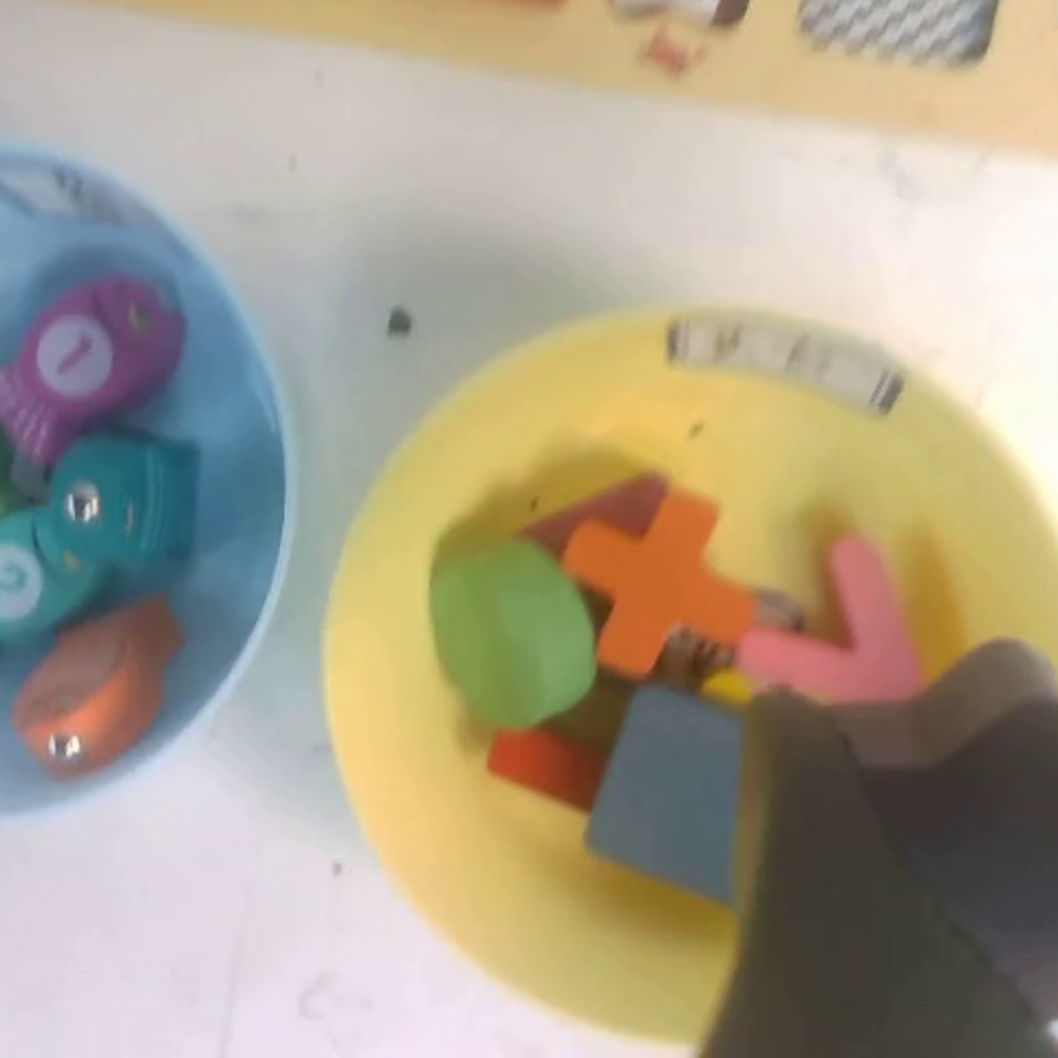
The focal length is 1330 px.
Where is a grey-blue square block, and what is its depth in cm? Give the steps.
Pixel: (668, 796)
Endpoints: (656, 877), (708, 702)
Span in the image = sqrt((708 - 656)**2 + (877 - 702)**2) = 183 px
True span ~ 3.1 cm
Depth = focal length * true span / span in the image = 1330 * 3.1 / 183 = 22.5 cm
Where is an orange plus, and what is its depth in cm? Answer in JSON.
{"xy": [655, 578], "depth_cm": 23.4}
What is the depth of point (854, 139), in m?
0.251
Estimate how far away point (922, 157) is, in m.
0.249
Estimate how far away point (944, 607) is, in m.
0.236
